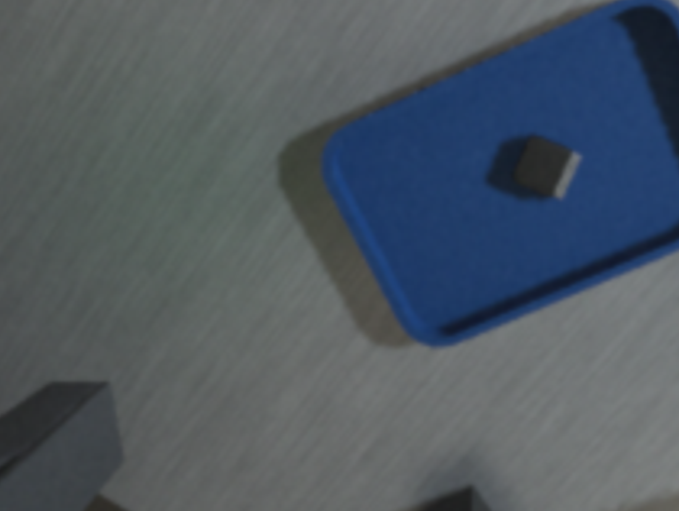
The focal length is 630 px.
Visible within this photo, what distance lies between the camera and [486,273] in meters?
0.413

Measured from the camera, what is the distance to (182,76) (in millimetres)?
419

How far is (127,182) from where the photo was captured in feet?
1.483

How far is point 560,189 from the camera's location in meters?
0.373

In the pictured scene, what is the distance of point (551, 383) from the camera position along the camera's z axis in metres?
0.433

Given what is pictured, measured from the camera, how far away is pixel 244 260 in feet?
1.485
